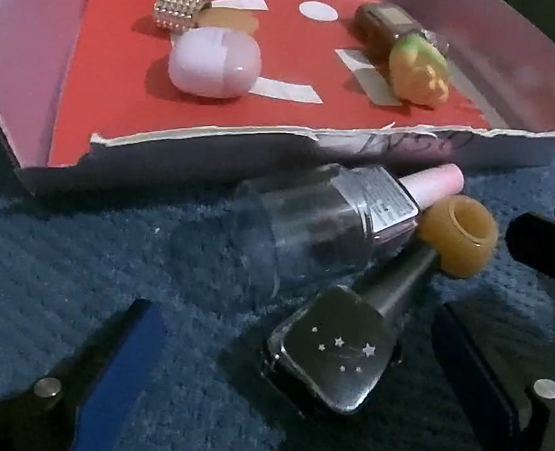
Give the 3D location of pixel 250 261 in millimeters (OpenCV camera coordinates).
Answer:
(-9, 12, 134)

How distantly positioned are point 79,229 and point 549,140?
238 mm

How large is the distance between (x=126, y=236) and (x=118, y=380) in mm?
63

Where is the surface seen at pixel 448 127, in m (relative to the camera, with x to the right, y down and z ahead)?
(0.070, -0.039, 0.146)

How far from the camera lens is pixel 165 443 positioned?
0.319 ft

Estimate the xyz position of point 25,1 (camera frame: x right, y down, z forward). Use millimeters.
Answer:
(-103, -87, 115)

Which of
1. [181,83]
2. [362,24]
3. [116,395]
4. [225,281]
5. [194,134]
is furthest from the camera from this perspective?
[362,24]

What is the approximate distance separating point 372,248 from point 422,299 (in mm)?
31

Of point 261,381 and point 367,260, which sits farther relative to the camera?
point 367,260

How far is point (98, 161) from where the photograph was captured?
0.113m

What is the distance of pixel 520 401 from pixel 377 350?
0.163 feet

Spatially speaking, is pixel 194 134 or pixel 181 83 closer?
pixel 194 134

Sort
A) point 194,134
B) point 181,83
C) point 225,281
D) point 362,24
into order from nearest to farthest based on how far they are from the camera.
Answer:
point 194,134, point 225,281, point 181,83, point 362,24

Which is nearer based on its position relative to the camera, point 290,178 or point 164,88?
point 290,178

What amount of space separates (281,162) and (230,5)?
181mm

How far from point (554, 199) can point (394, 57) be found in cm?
13.7

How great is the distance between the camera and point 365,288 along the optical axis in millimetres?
129

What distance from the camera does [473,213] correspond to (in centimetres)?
15.7

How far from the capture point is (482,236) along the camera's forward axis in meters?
0.151

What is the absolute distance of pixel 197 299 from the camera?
0.415 feet

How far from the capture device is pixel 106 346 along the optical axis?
85mm

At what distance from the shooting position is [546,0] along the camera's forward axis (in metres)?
0.897

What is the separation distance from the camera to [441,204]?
6.24 inches
